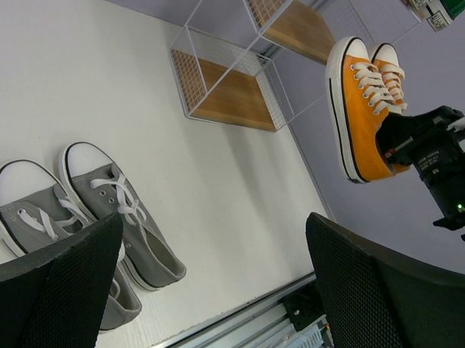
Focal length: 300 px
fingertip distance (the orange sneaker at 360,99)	16.3 inches
